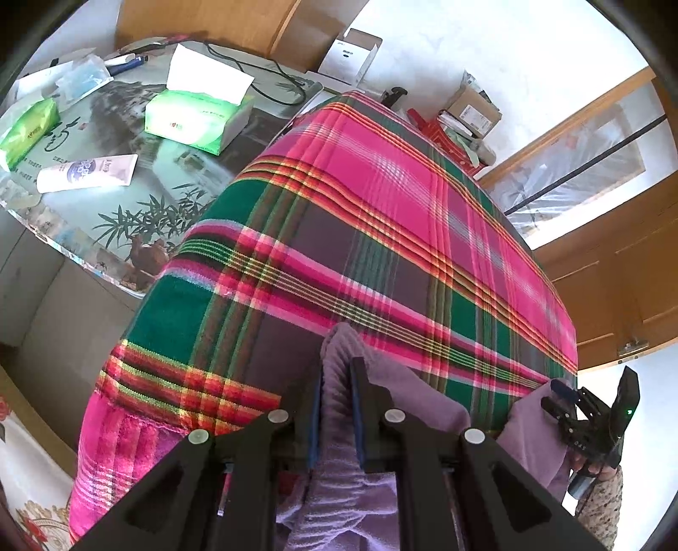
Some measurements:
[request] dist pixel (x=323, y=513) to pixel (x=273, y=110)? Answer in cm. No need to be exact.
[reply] 51 cm
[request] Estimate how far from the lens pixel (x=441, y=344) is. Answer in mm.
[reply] Maybe 183 mm.
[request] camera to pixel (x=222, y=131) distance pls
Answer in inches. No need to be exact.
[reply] The depth is 10 in.
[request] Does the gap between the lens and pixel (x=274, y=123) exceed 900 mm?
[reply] No.
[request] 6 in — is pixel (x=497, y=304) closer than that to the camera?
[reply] No.
